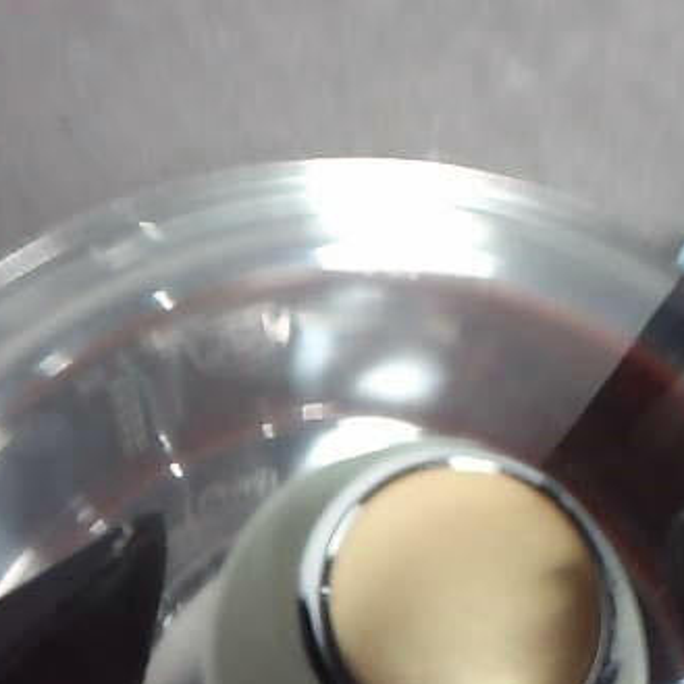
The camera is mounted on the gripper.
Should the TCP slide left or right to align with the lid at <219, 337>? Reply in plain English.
Aligning the TCP with the lid at <219, 337> requires a shift to the left.
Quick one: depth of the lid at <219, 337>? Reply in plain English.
The picture puts the lid at <219, 337> at a depth of 23.8 cm.
